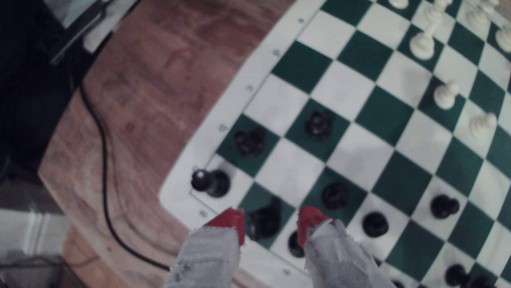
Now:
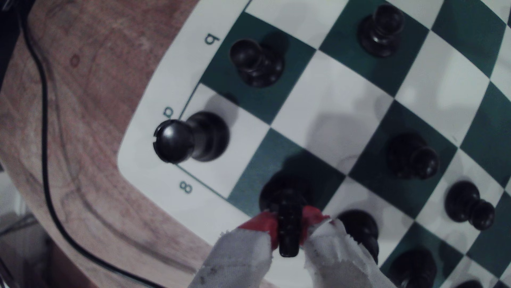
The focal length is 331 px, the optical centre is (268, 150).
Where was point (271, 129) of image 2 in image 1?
[254, 181]
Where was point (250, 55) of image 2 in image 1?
[244, 138]
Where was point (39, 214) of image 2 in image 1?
[87, 231]
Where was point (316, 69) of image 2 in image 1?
[283, 148]
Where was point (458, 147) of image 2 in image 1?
[369, 191]
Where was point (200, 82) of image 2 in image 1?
[216, 152]
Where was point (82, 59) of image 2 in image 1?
[136, 127]
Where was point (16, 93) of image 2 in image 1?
[72, 139]
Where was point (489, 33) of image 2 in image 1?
[399, 116]
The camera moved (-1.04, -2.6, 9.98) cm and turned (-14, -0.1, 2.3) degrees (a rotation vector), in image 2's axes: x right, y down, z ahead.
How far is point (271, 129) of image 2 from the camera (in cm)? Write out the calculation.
In image 1: (254, 181)
Lens distortion: small
Without the rotation = (254, 181) rotated by (14, 0.1, -2.3) degrees = (254, 100)
Disparity in y = 100 − 129 = -29 px
Pixels from centre = 100 − 150 = -50 px
Depth = (focal length × move down − pixels from centre × move ahead) ÷ disparity = (331 × (-2.6) − (-50) × 9.98) ÷ (-29) = (-860.6 − (-499)) ÷ (-29) = -361.6 ÷ (-29) = 12.5 cm
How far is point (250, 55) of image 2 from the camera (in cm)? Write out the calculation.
In image 1: (244, 138)
Lens distortion: small
Without the rotation = (244, 138) rotated by (14, 0.1, -2.3) degrees = (241, 56)
Disparity in x = 241 − 250 = -9 px, too small to triangulate
Depth by eye ≈ 10.2 cm
